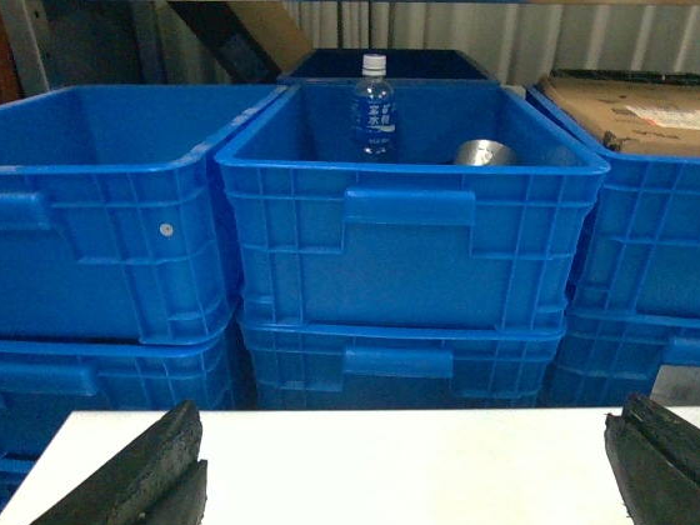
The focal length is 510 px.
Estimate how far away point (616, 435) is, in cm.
9.8
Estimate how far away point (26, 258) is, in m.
0.402
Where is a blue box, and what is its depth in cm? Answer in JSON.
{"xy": [421, 241], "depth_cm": 42.0}
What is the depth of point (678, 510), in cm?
8.2
